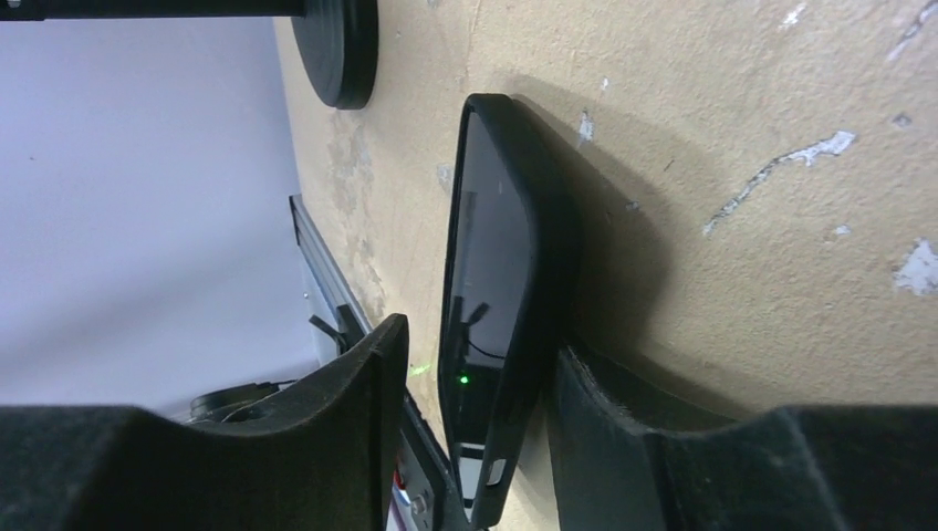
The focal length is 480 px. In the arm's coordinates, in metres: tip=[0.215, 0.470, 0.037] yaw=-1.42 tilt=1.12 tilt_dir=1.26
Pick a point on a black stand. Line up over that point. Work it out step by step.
Black stand: at (333, 22)
Where the gripper would land: (472, 322)
Gap right in the image ≈ -0.138 m
Gap up in the image ≈ 0.084 m
Image right, in the arm's axes = (cos(yaw), sin(yaw)) = (cos(-1.42), sin(-1.42)) = (0.150, -0.989)
Image up, in the arm's axes = (-sin(yaw), cos(yaw)) = (0.989, 0.150)
Move = gap right × image right + gap up × image up = -0.138 × (0.150, -0.989) + 0.084 × (0.989, 0.150) = (0.062, 0.149) m
Target = tip + move = (0.215, 0.470) + (0.062, 0.149) = (0.277, 0.619) m
Distance to move = √(0.062² + 0.149²) = 0.161 m
Already lined up (within 0.02 m)? 0.161 ≥ 0.02, so no
